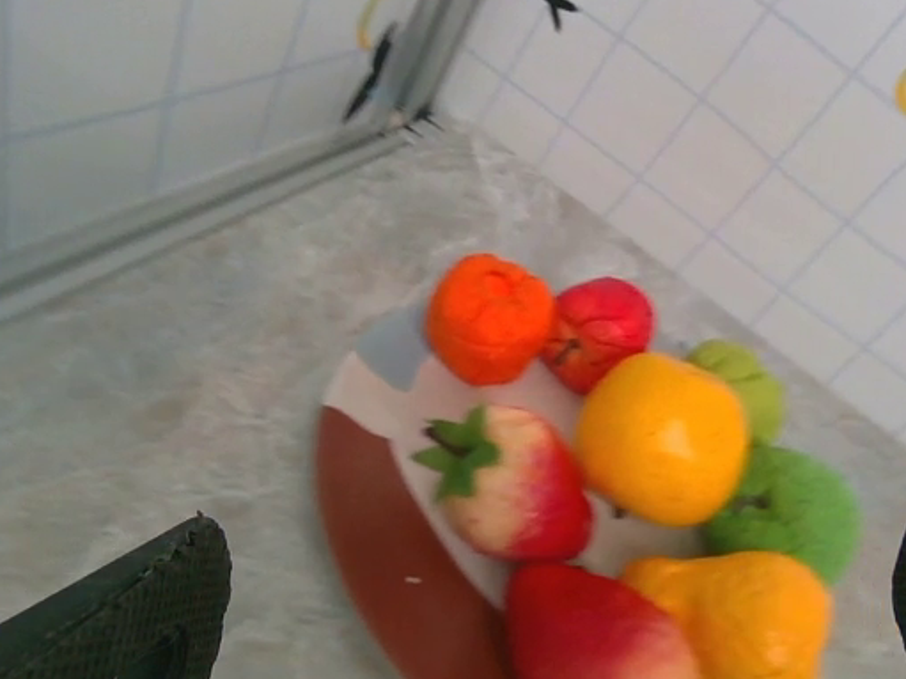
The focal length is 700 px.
After giving the photo a quarter turn to the right, is the gripper above or below the green pear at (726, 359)? -> above
To bring the camera into contact with one of the green pear or the red fruit at (603, 663), which needs less travel? -> the red fruit
If you faced the camera, which of your ears, left or right, would be farther from the green pear? -> right
If you read the image row by row starting at the bottom edge, which of the red fruit at (603, 663) or the green pear comes up first? -> the red fruit
If the photo is rotated 90 degrees clockwise, which ends up farther right: the red fruit at (603, 663) or the green pear? -> the green pear
To bring the camera into contact with one of the red fruit at (603, 663) or the green pear, which needs less travel? -> the red fruit
